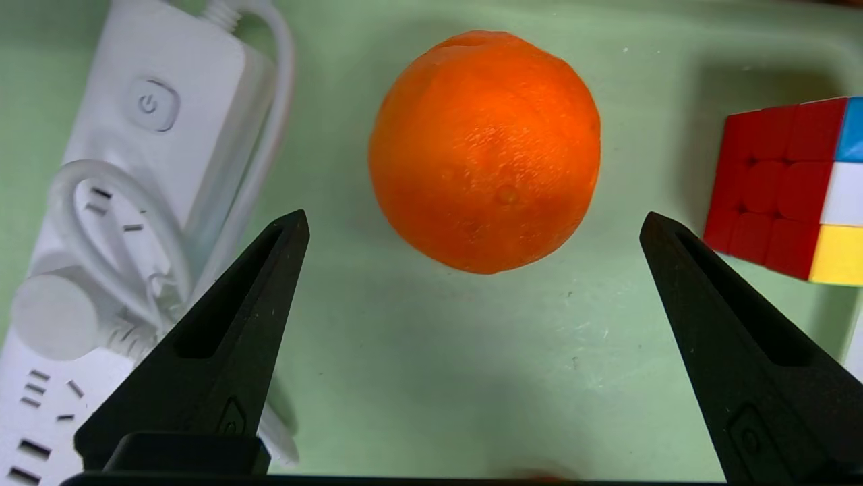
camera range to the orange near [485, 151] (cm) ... 12
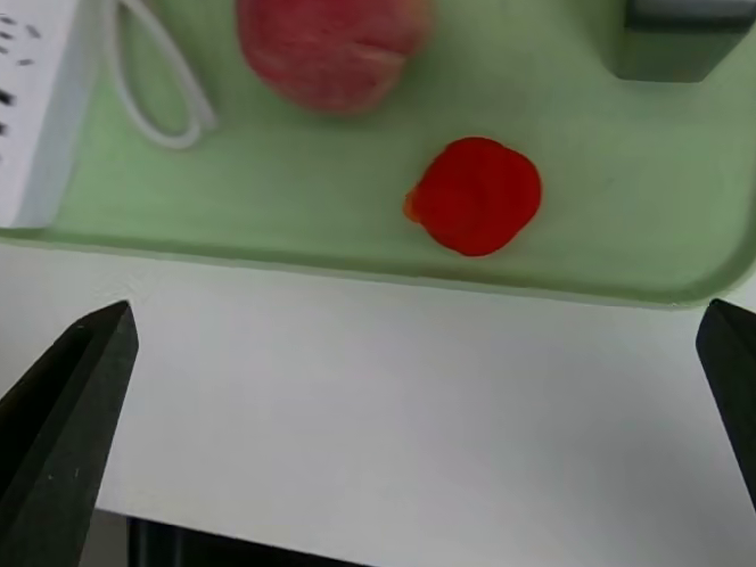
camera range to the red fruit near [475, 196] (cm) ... 29
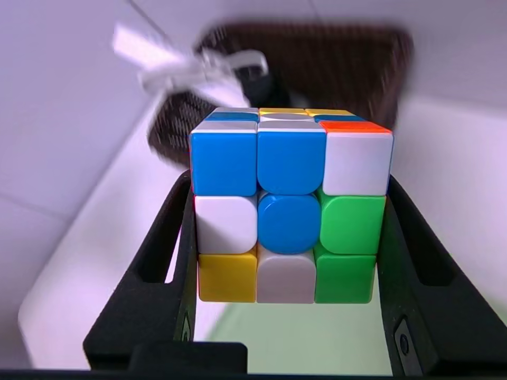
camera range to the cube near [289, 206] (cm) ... 11
